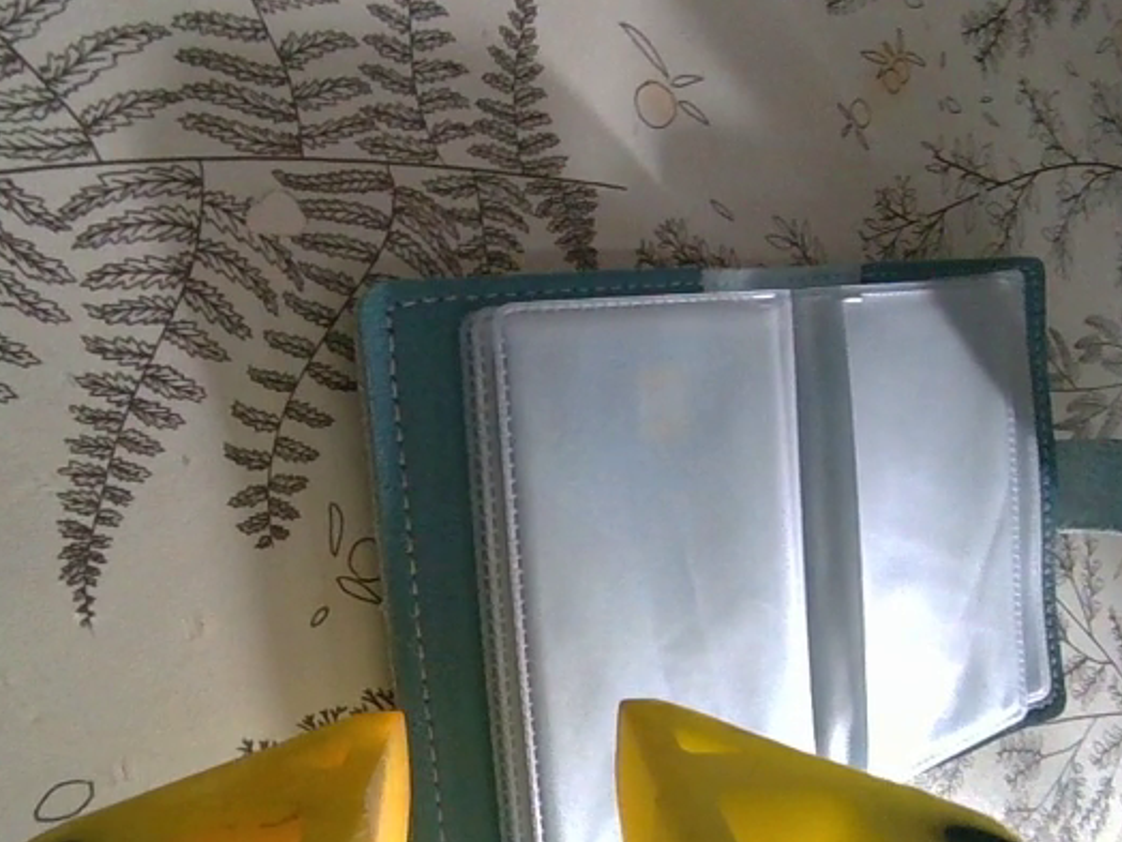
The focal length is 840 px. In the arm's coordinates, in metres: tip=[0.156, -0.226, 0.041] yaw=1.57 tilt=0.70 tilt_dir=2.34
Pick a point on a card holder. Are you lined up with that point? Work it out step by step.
Card holder: at (705, 568)
Spot straight below the gripper: (428, 698)
Error right in the image ≈ 0.044 m
Error up in the image ≈ 0.015 m
Image right, in the arm's axes = (cos(yaw), sin(yaw)) = (cos(1.57), sin(1.57)) = (0.001, 1.000)
Image up, in the arm's axes = (-sin(yaw), cos(yaw)) = (-1.000, 0.001)
Move = error right · image right + error up · image up = 0.044 · (0.001, 1.000) + 0.015 · (-1.000, 0.001) = (-0.015, 0.044) m
Goal = tip + move = (0.156, -0.226) + (-0.015, 0.044) = (0.141, -0.182) m
Length of the move = √((-0.015)² + 0.044²) = 0.046 m
Lined up (within 0.02 m)? 0.046 ≥ 0.02, so no
